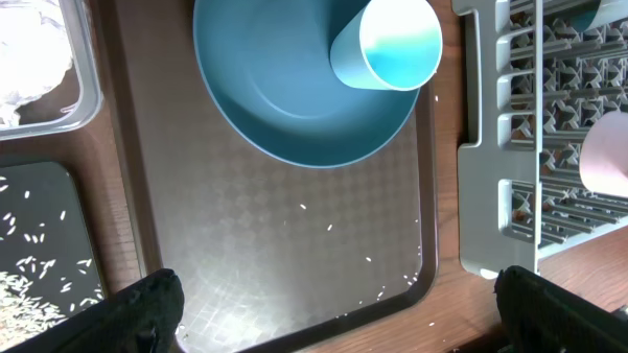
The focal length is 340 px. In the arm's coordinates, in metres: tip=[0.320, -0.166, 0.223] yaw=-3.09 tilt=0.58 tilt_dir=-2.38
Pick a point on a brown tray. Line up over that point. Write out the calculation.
Brown tray: at (277, 274)
Going straight down, the gripper lands at: (220, 181)
Error right in the picture ≈ 0.051 m
Error up in the picture ≈ -0.094 m
Picture right, in the arm's axes = (cos(yaw), sin(yaw)) = (cos(-3.09), sin(-3.09)) = (-0.999, -0.052)
Picture up, in the arm's axes = (-sin(yaw), cos(yaw)) = (0.052, -0.999)
Move = error right * picture right + error up * picture up = 0.051 * (-0.999, -0.052) + (-0.094) * (0.052, -0.999) = (-0.056, 0.091) m
Target = tip + move = (0.320, -0.166) + (-0.056, 0.091) = (0.264, -0.075) m
Distance to move = sqrt((-0.056)^2 + 0.091^2) = 0.107 m
Already lined up (within 0.02 m)? 0.107 >= 0.02, so no
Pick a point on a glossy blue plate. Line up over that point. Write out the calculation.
Glossy blue plate: at (270, 20)
Going straight down, the gripper lands at: (220, 181)
Error right in the picture ≈ 0.044 m
Error up in the picture ≈ 0.143 m
Picture right, in the arm's axes = (cos(yaw), sin(yaw)) = (cos(-3.09), sin(-3.09)) = (-0.999, -0.052)
Picture up, in the arm's axes = (-sin(yaw), cos(yaw)) = (0.052, -0.999)
Move = error right * picture right + error up * picture up = 0.044 * (-0.999, -0.052) + 0.143 * (0.052, -0.999) = (-0.037, -0.145) m
Target = tip + move = (0.320, -0.166) + (-0.037, -0.145) = (0.283, -0.311) m
Distance to move = sqrt((-0.037)^2 + (-0.145)^2) = 0.150 m
Already lined up (within 0.02 m)? 0.150 >= 0.02, so no
